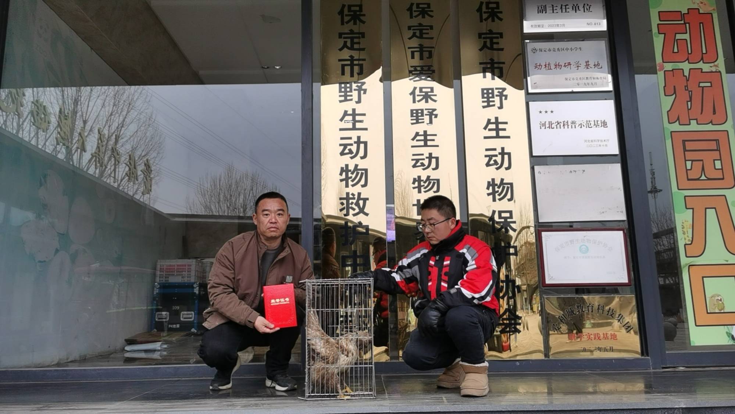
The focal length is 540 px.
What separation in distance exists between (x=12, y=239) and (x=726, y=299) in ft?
15.0

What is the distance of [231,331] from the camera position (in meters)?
2.64

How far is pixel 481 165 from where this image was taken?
3.47m

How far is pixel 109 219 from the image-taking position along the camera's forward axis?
4539 mm

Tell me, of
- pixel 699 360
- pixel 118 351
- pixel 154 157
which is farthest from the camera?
pixel 154 157

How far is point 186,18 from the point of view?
461 cm

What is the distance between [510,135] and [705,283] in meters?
1.50

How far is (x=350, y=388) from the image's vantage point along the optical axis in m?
2.45

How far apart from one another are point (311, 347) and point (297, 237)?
3.84ft

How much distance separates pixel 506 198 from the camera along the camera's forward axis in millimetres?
3436

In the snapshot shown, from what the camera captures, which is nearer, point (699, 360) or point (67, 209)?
point (699, 360)

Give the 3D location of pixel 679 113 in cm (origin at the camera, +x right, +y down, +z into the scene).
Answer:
(203, -61, 349)

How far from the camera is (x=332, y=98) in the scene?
3541mm

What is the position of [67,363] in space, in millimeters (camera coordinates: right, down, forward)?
(-1992, 1036, 3568)

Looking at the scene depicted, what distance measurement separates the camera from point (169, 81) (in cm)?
526

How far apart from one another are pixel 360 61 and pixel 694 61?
2.22 m

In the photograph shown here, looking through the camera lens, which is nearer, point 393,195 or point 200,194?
point 393,195

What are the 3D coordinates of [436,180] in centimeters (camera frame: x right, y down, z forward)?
(45, -17, 345)

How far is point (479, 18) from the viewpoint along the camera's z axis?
3.67 metres

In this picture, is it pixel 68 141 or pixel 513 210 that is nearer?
pixel 513 210

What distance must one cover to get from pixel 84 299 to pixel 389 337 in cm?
248

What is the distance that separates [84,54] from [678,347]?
16.1 feet

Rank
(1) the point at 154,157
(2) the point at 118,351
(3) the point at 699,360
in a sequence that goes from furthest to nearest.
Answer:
(1) the point at 154,157 > (2) the point at 118,351 > (3) the point at 699,360
